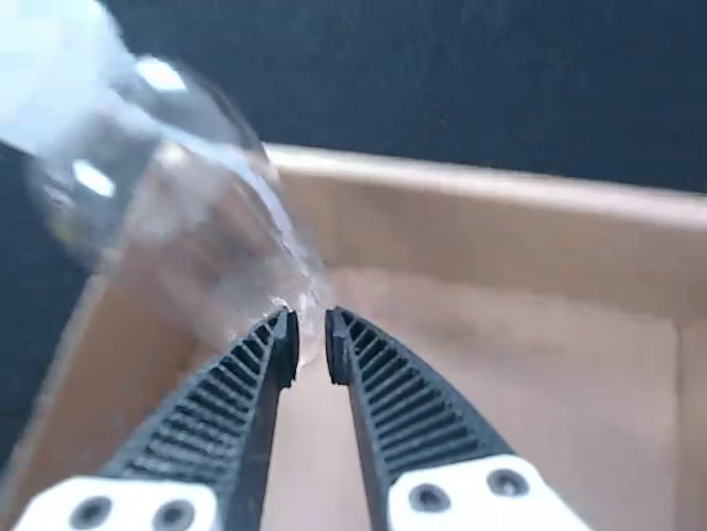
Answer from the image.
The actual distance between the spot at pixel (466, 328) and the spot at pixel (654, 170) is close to 8 cm.
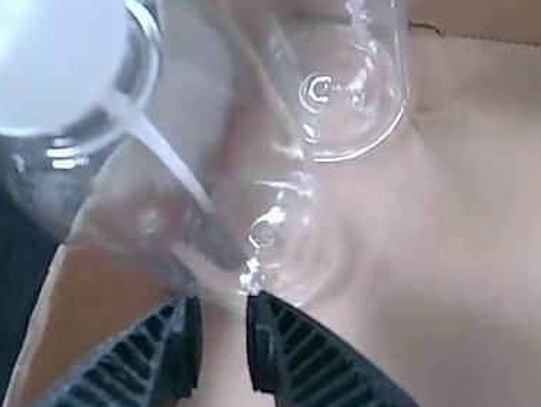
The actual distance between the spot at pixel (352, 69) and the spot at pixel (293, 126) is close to 2 cm.
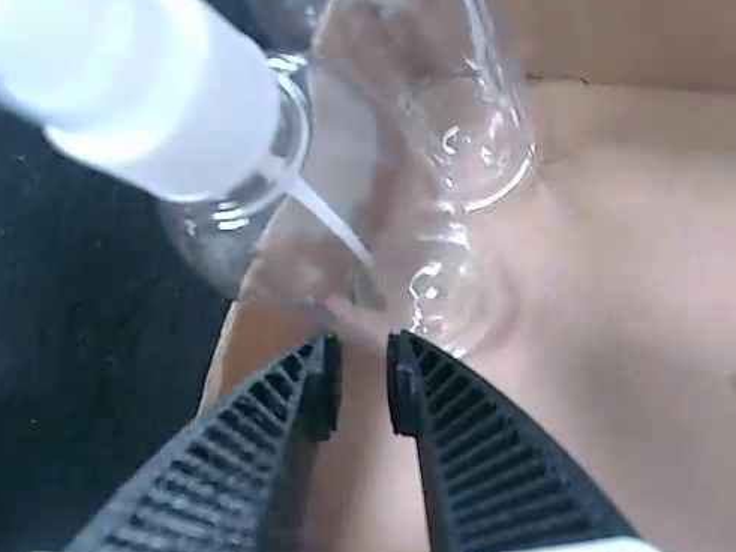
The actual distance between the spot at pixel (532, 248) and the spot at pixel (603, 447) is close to 5 cm.
